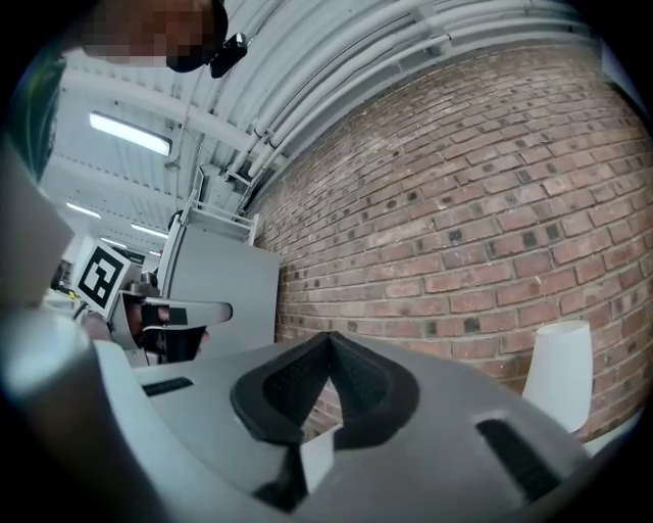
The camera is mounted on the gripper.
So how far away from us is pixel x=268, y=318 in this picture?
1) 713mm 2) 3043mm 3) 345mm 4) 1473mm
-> 1
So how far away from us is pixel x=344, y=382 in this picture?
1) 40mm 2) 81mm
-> 2
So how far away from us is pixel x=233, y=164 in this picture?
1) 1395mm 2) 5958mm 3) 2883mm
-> 1
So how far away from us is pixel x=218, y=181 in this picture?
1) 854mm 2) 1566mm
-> 2
